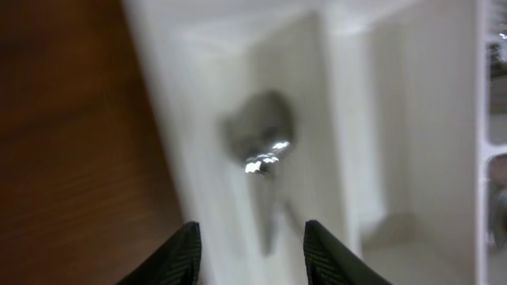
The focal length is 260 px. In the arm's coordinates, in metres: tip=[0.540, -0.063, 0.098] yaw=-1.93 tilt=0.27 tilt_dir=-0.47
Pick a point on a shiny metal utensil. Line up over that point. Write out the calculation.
Shiny metal utensil: pixel (259, 127)
Where the gripper would land: (249, 168)
Gap right in the picture ~ 0.007 m
Gap up in the picture ~ 0.028 m
Picture right, in the arm's axes = (cos(yaw), sin(yaw)) = (cos(-1.93), sin(-1.93)) = (-0.352, -0.936)
Picture up, in the arm's axes = (-sin(yaw), cos(yaw)) = (0.936, -0.352)
Move = gap right * picture right + gap up * picture up = 0.007 * (-0.352, -0.936) + 0.028 * (0.936, -0.352) = (0.024, -0.016) m
Target = tip + move = (0.540, -0.063) + (0.024, -0.016) = (0.564, -0.079) m
Length of the move = sqrt(0.024**2 + (-0.016)**2) = 0.029 m
Already lined up (within 0.02 m)? 0.029 >= 0.02, so no
